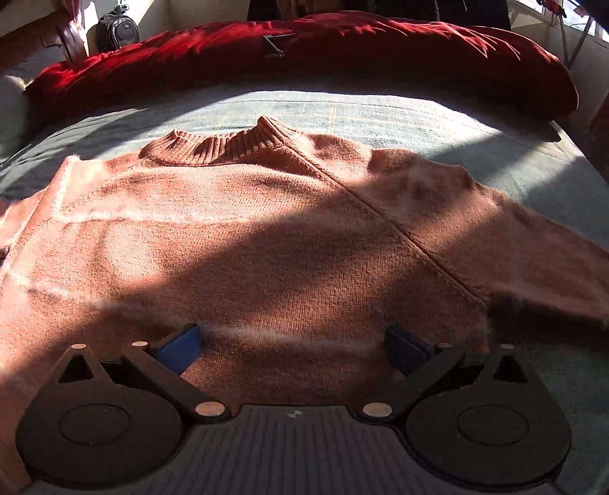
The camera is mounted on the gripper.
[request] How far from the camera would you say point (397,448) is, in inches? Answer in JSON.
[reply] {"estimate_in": 1.6}
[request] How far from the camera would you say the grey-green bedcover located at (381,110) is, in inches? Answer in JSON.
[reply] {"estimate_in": 13.9}
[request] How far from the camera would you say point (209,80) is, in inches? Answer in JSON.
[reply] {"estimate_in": 20.6}
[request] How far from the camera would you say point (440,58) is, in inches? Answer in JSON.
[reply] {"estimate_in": 15.9}
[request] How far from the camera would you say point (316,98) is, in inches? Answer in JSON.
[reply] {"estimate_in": 15.6}
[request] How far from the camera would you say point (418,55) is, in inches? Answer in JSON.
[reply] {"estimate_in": 16.4}
